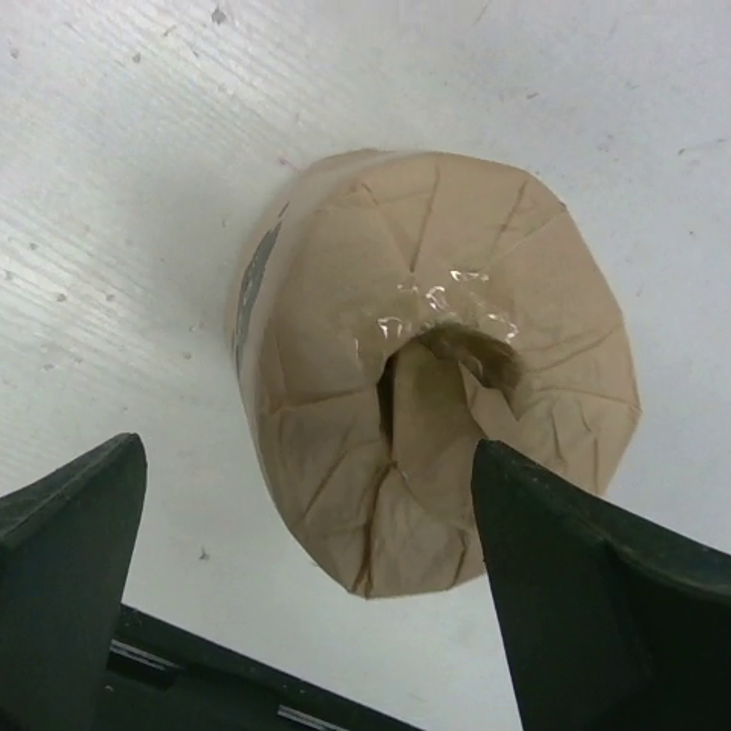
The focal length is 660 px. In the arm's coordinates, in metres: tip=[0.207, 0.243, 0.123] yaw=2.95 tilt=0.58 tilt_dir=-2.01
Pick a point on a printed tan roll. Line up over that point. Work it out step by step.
Printed tan roll: at (425, 320)
Going straight down, the gripper lands at: (305, 445)
Error right in the picture ≈ 0.027 m
Error up in the picture ≈ 0.027 m
Picture right, in the arm's axes = (cos(yaw), sin(yaw)) = (cos(2.95), sin(2.95)) = (-0.982, 0.190)
Picture up, in the arm's axes = (-sin(yaw), cos(yaw)) = (-0.190, -0.982)
Move = error right × picture right + error up × picture up = 0.027 × (-0.982, 0.190) + 0.027 × (-0.190, -0.982) = (-0.032, -0.021) m
Goal = tip + move = (0.207, 0.243) + (-0.032, -0.021) = (0.175, 0.222) m
Length of the move = √((-0.032)² + (-0.021)²) = 0.038 m
Already lined up (within 0.02 m)? 0.038 ≥ 0.02, so no
